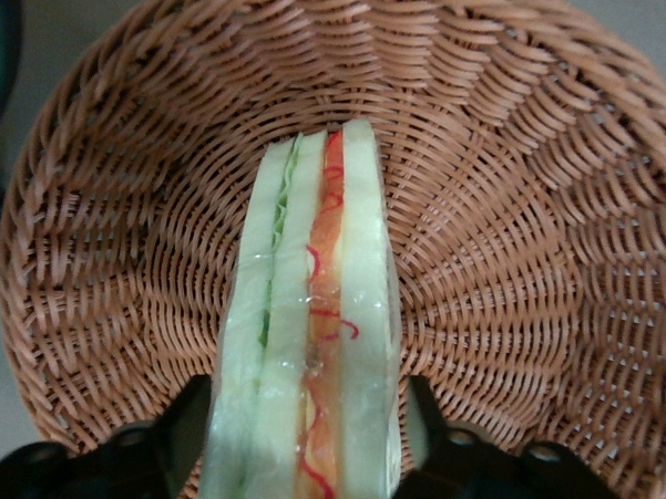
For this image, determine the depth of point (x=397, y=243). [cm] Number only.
19.5
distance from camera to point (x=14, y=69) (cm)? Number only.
21.9
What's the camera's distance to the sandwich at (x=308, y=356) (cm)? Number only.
12.4
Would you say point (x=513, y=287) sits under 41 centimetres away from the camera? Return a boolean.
True
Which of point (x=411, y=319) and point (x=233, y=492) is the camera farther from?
point (x=411, y=319)
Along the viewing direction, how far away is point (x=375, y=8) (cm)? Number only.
14.6
